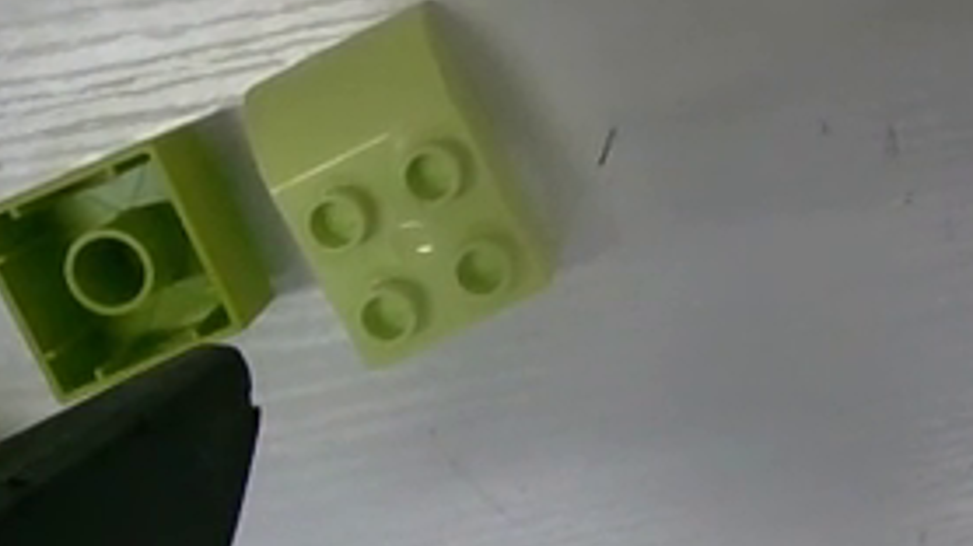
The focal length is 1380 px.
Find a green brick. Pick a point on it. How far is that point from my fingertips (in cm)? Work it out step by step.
Where the fingertips would meet: pixel (638, 384), depth ≈ 14.9 cm
Green brick: pixel (400, 201), depth ≈ 20.6 cm
Forward = object depth − fingertip depth = 20.6 − 14.9 = 5.7 cm
Right of the fingertips ≈ -3.8 cm
Down from the fingertips ≈ -2.0 cm
Straight-line distance = √(forward² + right² + down²) = √(5.7² + (-3.8)² + (-2.0)²) = 7.1 cm
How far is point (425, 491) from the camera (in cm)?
23.7
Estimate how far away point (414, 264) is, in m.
0.208
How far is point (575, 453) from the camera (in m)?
0.236
